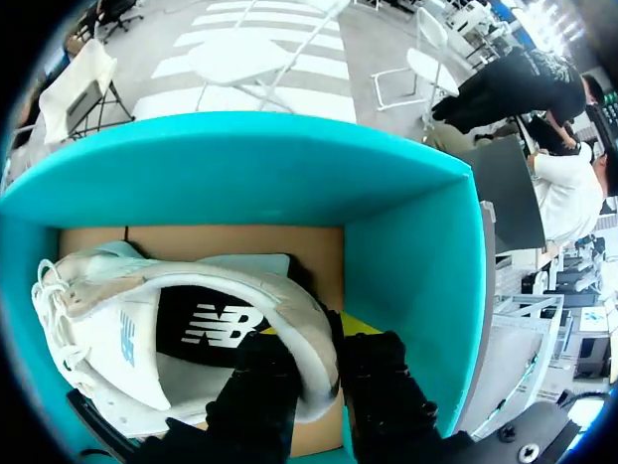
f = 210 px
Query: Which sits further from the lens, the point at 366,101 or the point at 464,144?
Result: the point at 366,101
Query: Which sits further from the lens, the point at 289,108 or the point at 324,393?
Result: the point at 289,108
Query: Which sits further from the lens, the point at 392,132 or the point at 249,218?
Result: the point at 392,132
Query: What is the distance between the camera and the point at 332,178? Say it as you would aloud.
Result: eight centimetres
